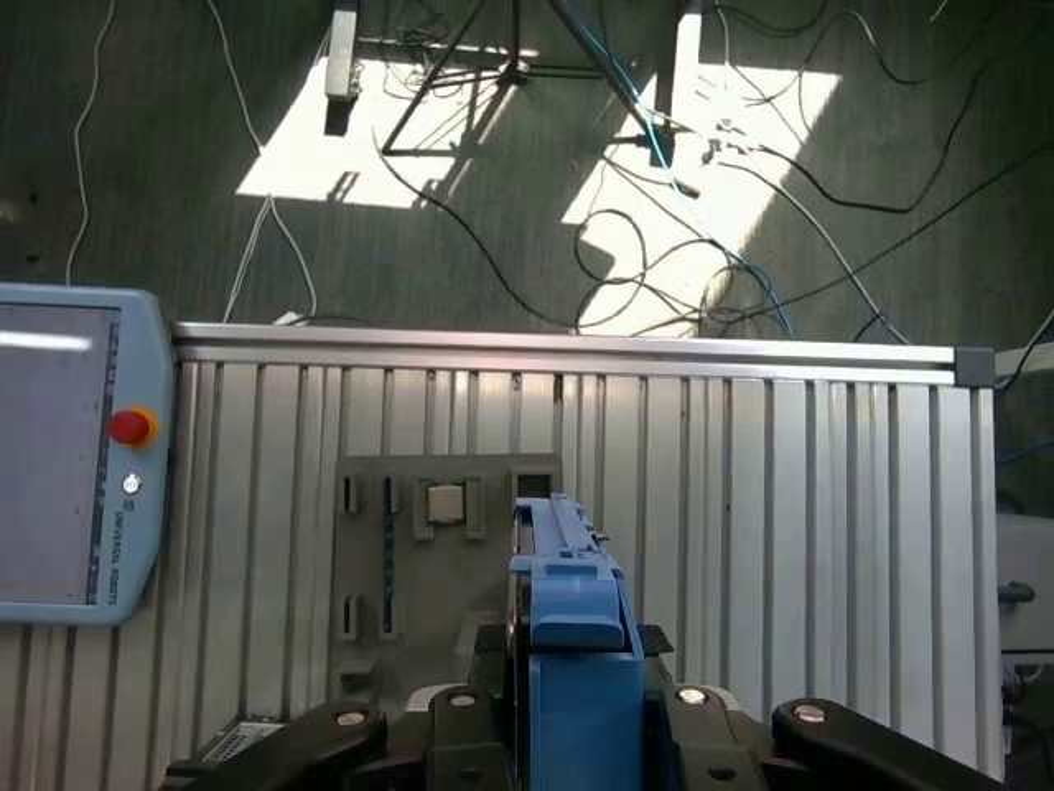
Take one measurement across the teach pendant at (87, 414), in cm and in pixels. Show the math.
Real size ≈ 29.6 cm
Endpoints: (87, 289), (87, 625)
Size in the image = 625 - 289 = 336 px
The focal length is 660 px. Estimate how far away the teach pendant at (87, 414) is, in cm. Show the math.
Distance from the camera = focal length × real size / size in the image = 660 × 29.6 / 336 = 58.1 cm
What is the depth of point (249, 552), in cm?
59.9
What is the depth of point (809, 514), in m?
0.611
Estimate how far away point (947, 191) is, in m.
1.512
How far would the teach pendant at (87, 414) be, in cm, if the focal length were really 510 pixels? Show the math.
Distance from the camera = focal length × real size / size in the image = 510 × 29.6 / 336 = 44.9 cm
